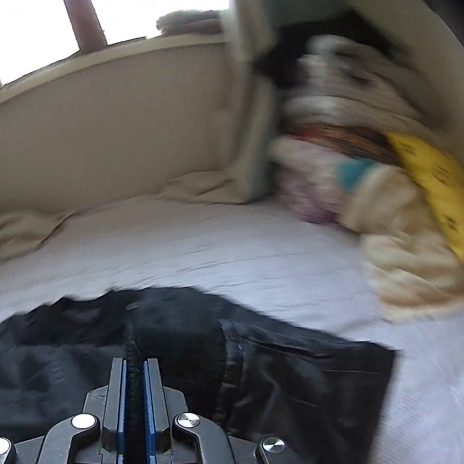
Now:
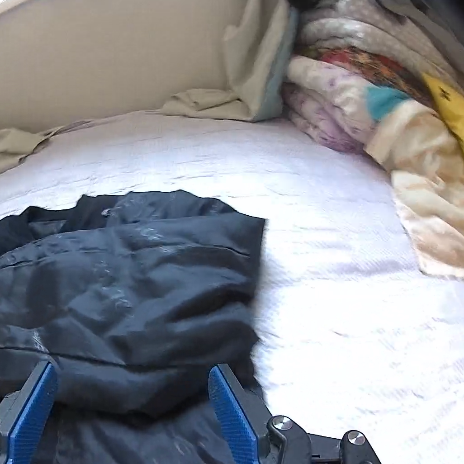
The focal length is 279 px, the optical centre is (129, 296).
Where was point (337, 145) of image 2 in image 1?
[315, 218]
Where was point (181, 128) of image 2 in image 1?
[181, 215]
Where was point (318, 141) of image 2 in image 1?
[299, 216]
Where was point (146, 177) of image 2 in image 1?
[157, 270]
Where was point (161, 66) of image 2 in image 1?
[160, 153]
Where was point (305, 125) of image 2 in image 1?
[287, 201]
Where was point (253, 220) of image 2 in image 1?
[244, 311]
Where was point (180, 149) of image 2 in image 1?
[183, 240]
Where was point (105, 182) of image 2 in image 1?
[123, 273]
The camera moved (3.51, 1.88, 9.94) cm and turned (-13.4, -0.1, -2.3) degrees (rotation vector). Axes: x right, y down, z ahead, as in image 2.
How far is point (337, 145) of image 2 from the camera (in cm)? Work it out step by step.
Match in image 1: (315, 218)
Lens distortion: too large to triangulate
Estimated depth ~ 38.7 cm
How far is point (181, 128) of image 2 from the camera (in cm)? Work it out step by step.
Match in image 1: (181, 215)
Lens distortion: too large to triangulate
Estimated depth ~ 58.1 cm
